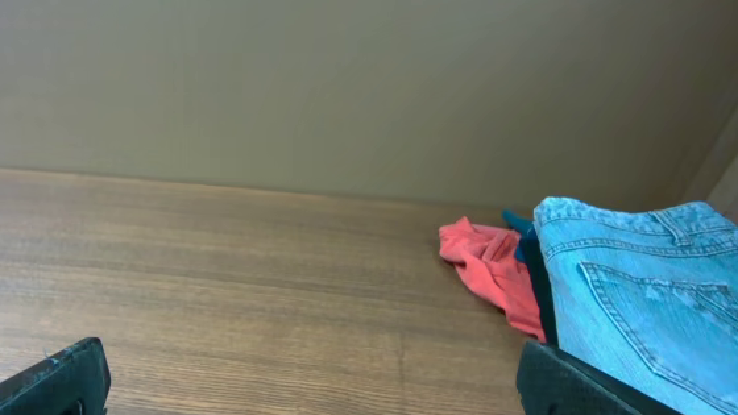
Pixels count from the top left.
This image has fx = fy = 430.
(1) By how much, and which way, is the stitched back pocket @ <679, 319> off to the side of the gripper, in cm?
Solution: Right: 28.4cm
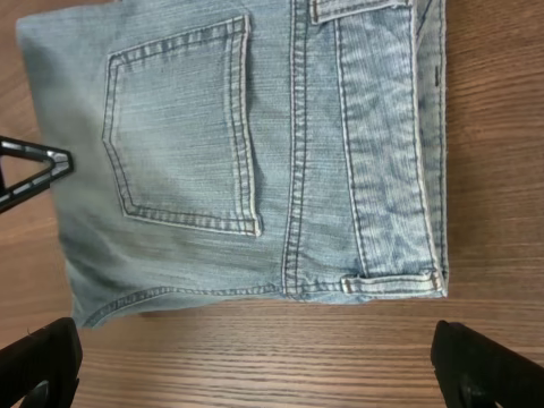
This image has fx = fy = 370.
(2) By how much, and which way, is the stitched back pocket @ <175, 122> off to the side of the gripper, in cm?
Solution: Left: 6.1cm
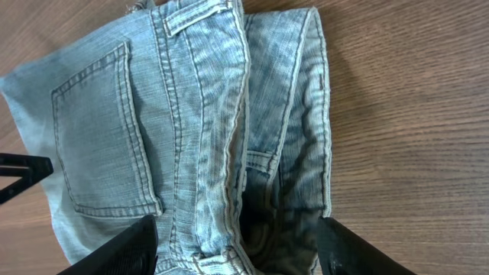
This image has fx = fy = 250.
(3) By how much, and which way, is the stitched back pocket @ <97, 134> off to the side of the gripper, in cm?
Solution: Left: 12.9cm
